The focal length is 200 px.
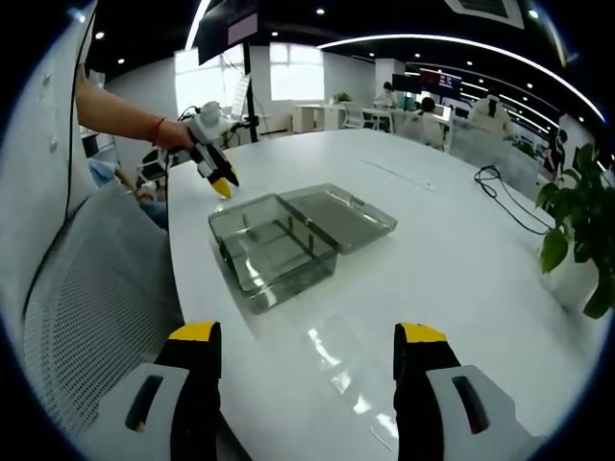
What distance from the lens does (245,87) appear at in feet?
2.390

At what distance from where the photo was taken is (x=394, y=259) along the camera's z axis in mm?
263

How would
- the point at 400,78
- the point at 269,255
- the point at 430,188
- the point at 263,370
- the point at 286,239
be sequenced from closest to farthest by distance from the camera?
the point at 263,370
the point at 269,255
the point at 286,239
the point at 430,188
the point at 400,78

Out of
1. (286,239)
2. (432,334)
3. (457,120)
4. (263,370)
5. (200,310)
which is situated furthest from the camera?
(457,120)

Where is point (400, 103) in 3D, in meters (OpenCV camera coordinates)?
(1.716, -2.458, 2.932)

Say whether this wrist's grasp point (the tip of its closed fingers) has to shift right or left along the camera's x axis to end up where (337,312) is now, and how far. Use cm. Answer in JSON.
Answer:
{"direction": "right", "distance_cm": 2.7}

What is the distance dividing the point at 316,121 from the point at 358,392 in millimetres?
5253

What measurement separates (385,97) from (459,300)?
4.490 metres

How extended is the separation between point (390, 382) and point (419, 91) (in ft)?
12.777

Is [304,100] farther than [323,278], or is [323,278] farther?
[304,100]

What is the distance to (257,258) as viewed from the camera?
269 mm

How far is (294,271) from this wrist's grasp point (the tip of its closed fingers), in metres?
0.075

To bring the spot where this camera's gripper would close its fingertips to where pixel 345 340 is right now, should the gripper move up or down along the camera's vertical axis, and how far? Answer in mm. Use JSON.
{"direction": "down", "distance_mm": 42}

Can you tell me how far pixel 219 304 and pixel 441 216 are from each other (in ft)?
1.368

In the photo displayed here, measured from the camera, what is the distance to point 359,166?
0.554 m

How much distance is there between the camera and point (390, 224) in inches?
11.15

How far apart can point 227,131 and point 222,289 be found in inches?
12.72

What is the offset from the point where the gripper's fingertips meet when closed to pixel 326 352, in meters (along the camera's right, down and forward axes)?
(0.013, 0.050, 0.043)

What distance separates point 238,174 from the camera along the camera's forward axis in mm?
528

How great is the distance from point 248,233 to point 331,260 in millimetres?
152

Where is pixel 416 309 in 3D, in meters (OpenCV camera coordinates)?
(0.124, 0.086, 0.198)

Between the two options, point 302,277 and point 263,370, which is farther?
point 302,277

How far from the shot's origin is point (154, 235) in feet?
0.923

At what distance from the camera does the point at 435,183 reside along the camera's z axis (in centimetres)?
48.4

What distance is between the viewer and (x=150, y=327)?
6.19 inches

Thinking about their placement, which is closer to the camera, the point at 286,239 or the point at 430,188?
the point at 286,239

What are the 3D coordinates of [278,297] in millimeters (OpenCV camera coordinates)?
(-31, 65, 203)
